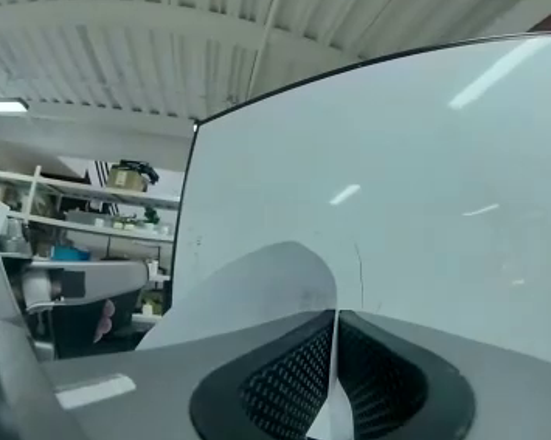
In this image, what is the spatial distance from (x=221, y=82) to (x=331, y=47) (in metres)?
1.130

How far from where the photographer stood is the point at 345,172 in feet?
1.496

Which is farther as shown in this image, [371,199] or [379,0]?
[379,0]

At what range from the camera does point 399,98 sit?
405 mm

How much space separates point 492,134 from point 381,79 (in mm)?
275

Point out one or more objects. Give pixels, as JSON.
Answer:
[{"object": "paper", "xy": [247, 293]}]

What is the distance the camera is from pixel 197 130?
32.89 inches

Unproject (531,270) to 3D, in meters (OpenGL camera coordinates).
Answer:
(0.390, -0.094, -0.228)

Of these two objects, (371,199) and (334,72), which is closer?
(371,199)

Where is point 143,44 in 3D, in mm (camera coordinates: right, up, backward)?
(-1230, 1456, -1663)

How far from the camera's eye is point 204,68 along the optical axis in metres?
1.956

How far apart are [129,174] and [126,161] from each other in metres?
0.208

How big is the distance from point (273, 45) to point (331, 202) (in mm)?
1694

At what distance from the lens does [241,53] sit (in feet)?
5.754

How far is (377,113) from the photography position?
43.1cm

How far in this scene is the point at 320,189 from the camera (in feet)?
1.589

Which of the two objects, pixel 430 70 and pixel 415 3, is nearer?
pixel 430 70

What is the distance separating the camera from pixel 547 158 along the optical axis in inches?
8.66
